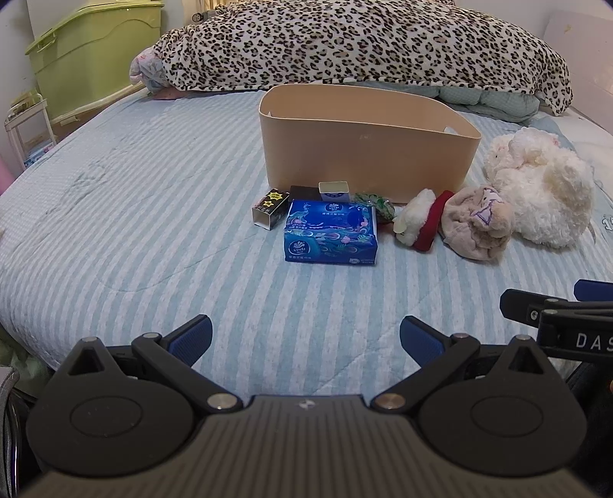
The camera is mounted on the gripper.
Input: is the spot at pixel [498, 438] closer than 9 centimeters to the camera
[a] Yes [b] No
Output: [a] Yes
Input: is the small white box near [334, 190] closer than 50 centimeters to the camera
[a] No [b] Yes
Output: [b] Yes
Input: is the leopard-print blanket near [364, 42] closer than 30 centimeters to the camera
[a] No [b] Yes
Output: [a] No
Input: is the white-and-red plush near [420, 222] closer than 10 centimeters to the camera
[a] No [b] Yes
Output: [a] No
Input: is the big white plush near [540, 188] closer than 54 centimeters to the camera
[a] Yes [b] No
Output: [a] Yes
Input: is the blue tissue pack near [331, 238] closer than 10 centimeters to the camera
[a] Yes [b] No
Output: [b] No
